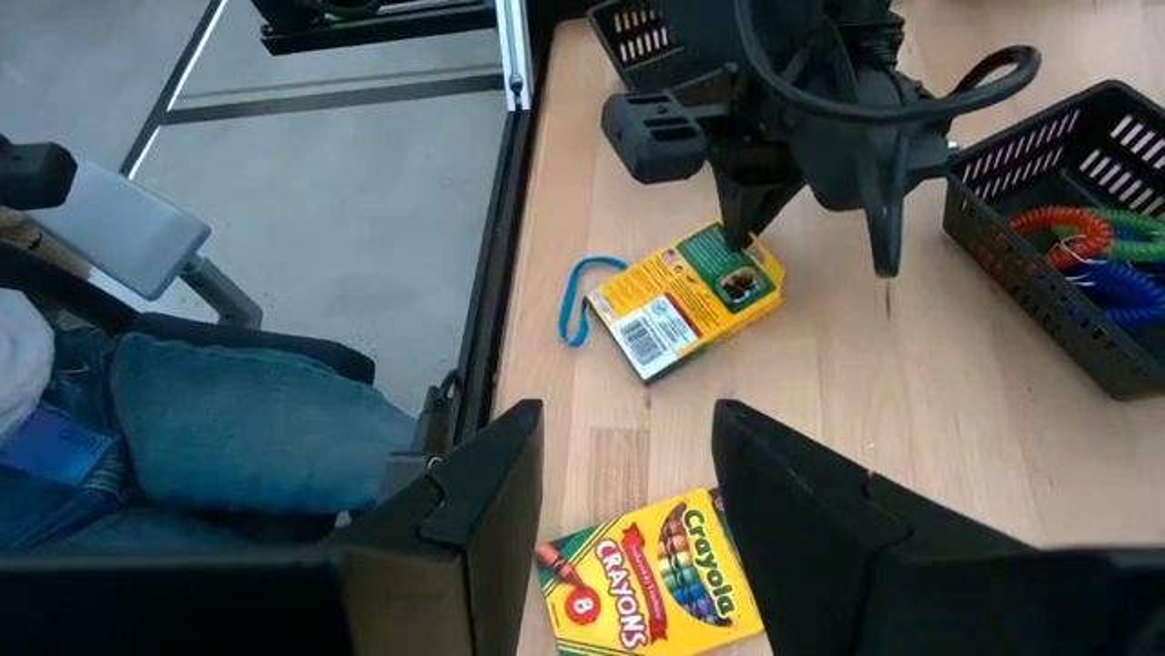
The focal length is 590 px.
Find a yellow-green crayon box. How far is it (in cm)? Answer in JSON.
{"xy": [698, 290], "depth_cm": 35.9}
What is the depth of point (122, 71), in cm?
215.9
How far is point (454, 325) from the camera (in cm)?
134.7
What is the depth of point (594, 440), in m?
0.342
